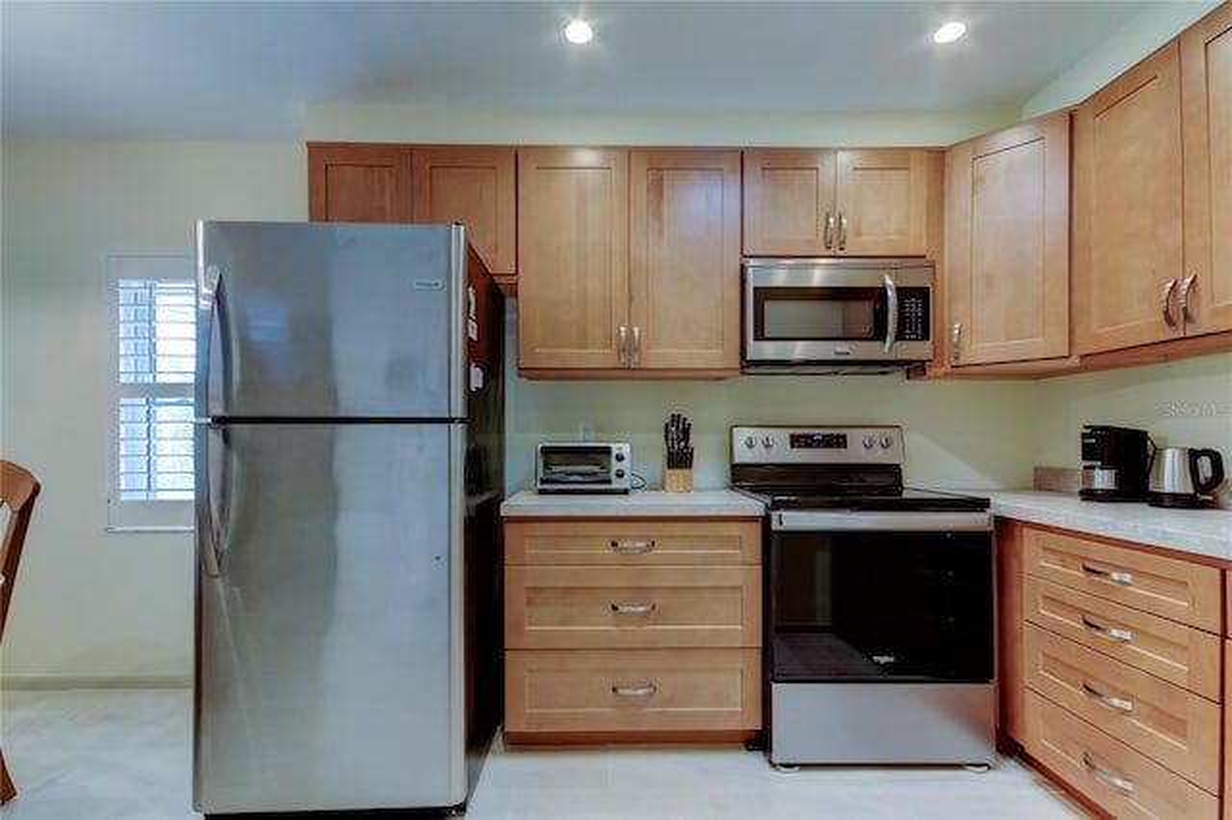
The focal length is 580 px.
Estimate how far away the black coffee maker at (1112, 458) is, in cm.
193.6
